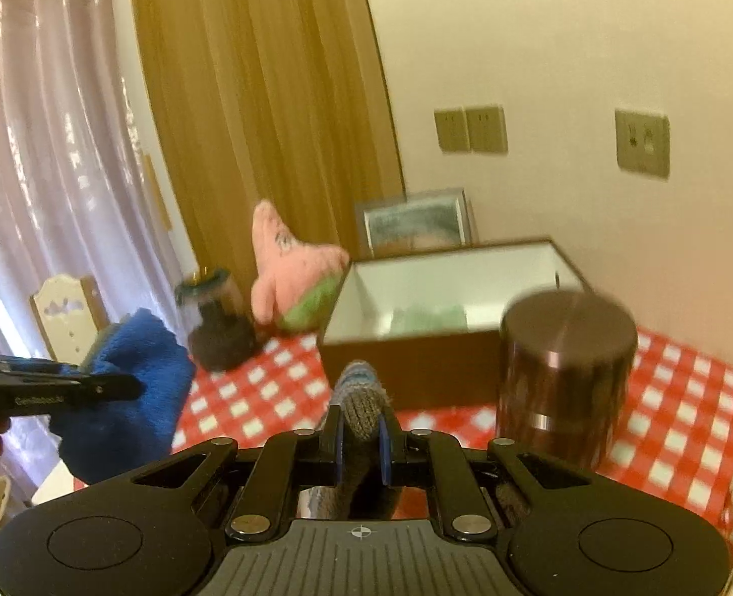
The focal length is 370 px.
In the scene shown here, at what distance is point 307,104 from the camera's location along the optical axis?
0.690m

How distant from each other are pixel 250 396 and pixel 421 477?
1.677 ft

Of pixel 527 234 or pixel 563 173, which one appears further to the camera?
pixel 527 234

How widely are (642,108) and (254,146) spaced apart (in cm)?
65.9

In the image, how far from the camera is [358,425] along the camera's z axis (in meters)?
0.114

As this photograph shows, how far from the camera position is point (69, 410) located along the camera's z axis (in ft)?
0.540

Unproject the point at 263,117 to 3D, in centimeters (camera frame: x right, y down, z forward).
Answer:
(-19.5, -35.0, 65.1)

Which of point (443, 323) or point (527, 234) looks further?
point (527, 234)

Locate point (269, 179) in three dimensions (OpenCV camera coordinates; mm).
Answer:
(-188, -232, 696)

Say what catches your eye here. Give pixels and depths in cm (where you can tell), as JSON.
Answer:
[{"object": "brown metal canister", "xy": [562, 380], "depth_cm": 21.4}, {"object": "grey patterned knit sock", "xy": [361, 405]}]

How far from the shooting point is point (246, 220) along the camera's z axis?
2.278 ft

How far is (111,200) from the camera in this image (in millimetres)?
1162

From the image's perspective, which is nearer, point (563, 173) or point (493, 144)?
point (563, 173)

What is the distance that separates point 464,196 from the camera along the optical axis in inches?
28.07

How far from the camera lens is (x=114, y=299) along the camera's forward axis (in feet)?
4.236

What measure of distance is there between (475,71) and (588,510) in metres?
0.715

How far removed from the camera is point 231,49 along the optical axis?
0.566 m

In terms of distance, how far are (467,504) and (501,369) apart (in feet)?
0.746
